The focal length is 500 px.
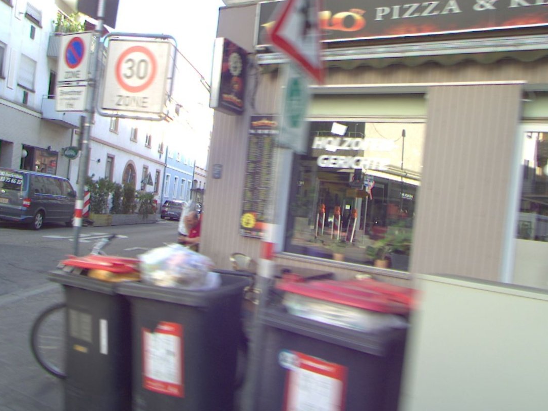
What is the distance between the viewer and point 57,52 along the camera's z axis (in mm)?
5944

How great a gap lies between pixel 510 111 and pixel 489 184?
81 centimetres

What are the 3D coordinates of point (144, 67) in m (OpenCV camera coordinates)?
(-1.51, -1.54, 5.74)

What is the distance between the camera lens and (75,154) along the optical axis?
83.1ft

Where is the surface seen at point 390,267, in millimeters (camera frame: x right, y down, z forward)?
(1637, 847, 7231)

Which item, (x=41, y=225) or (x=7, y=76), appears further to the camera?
(x=7, y=76)

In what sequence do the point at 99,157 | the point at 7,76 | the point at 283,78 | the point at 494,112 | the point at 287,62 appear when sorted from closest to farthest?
the point at 283,78, the point at 287,62, the point at 494,112, the point at 7,76, the point at 99,157

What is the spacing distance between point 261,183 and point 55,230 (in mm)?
13649

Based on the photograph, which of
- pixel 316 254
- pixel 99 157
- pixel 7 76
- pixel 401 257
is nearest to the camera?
pixel 401 257

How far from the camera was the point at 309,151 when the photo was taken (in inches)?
115

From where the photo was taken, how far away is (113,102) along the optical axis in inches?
228

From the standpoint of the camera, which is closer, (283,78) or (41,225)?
(283,78)

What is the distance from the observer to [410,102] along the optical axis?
6.73m

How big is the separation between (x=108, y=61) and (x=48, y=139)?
2030cm

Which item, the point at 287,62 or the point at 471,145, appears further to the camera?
the point at 471,145

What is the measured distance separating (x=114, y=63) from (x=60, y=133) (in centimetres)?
2129

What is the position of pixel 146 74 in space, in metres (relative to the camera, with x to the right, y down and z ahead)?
(-1.48, -1.46, 5.73)

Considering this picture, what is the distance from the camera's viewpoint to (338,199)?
64.4 feet

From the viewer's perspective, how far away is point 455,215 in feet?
19.6

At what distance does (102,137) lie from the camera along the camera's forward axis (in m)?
30.1

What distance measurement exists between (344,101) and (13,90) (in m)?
18.5

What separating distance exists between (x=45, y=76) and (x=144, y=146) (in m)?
15.1

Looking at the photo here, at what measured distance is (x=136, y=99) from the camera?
5.74m
